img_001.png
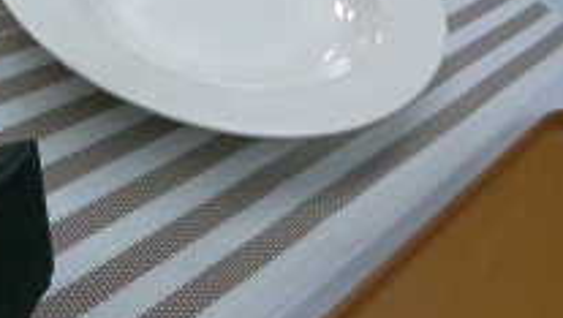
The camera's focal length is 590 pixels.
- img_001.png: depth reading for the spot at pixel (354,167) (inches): 10.3
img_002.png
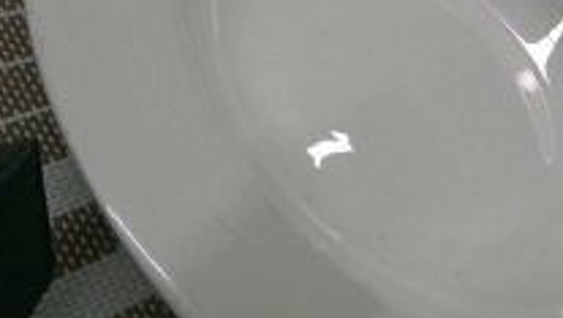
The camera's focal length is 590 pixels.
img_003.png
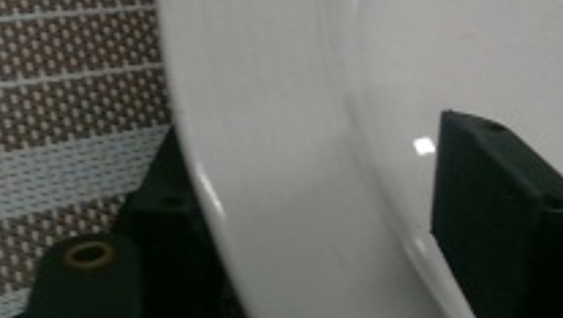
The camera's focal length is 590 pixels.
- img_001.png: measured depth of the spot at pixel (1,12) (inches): 10.2
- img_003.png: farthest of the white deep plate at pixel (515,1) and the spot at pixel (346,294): white deep plate at pixel (515,1)
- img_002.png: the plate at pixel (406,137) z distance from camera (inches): 6.5
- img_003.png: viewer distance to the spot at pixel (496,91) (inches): 5.3
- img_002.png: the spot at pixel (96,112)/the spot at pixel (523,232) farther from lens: spot at pixel (523,232)
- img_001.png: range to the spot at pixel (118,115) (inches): 9.5
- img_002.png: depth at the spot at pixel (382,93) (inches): 6.6
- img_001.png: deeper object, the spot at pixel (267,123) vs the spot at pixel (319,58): spot at pixel (319,58)
